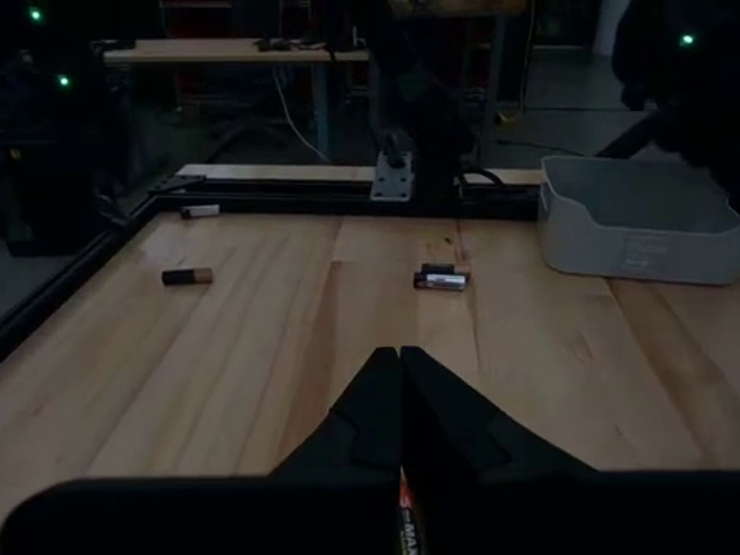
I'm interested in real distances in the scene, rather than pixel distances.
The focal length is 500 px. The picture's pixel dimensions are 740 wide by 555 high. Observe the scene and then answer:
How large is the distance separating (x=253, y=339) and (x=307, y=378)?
0.069 metres

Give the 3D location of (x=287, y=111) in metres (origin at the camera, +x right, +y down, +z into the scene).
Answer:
(-0.512, -1.022, 3.071)

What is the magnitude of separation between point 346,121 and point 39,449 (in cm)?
310.9

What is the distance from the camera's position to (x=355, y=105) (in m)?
3.184

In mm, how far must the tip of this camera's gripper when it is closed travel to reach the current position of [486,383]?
286

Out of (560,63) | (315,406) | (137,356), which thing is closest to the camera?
(315,406)

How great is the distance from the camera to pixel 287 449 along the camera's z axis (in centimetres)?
32.4

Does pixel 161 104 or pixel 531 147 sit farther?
pixel 161 104

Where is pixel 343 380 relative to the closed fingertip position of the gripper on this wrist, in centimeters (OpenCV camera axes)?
(-2.8, 5.8, 27.1)

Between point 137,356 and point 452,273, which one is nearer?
point 137,356

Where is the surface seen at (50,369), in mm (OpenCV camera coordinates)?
(-257, 74, 389)

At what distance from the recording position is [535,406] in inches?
14.06

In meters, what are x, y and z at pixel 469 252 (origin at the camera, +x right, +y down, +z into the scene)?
(0.109, -0.028, 0.553)

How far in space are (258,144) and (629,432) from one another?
343.6 cm

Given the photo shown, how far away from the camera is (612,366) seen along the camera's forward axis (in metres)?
0.393

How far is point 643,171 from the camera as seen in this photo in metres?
0.558

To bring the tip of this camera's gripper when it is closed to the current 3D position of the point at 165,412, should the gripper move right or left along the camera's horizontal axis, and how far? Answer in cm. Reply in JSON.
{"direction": "left", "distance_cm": 15.3}

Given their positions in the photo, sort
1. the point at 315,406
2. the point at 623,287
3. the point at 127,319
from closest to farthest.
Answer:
the point at 315,406, the point at 127,319, the point at 623,287

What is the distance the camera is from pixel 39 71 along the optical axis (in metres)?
0.452

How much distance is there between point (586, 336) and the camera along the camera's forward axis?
0.425 metres

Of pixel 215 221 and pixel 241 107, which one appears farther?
pixel 241 107

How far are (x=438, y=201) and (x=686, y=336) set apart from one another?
309mm

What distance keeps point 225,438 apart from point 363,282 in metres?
0.217

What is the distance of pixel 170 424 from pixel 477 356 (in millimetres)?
236

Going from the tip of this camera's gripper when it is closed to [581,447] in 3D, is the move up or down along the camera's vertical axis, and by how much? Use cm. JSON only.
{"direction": "down", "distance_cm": 9.0}

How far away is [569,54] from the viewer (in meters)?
5.335

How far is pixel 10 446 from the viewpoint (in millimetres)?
324
